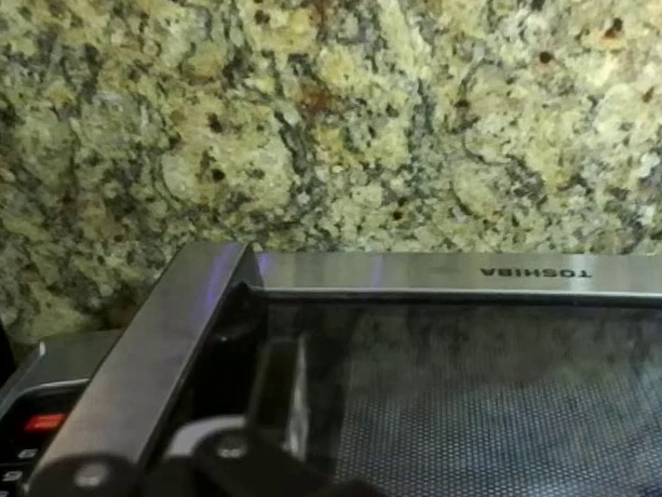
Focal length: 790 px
> Please compute the straight-line distance between the spot at pixel (x=256, y=131) and the spot at pixel (x=159, y=239). Use millimeters.
82 mm.
> Of the spot at pixel (x=441, y=42) and the spot at pixel (x=159, y=239), which sits deeper in the scene?
The spot at pixel (x=159, y=239).
> Could you tell me how far apart the spot at pixel (x=315, y=184) and the spot at pixel (x=256, y=142) really are in millimeters?
36 mm.
> Now find how far the spot at pixel (x=441, y=42) is from the spot at pixel (x=615, y=135). Use millimeters.
95 mm.
> I'd like the distance from the camera to the spot at pixel (x=615, y=135). Use millimeters.
379 mm.
> Looking at this photo, what's the depth of the spot at pixel (x=256, y=142) in millimeters?
400 mm.
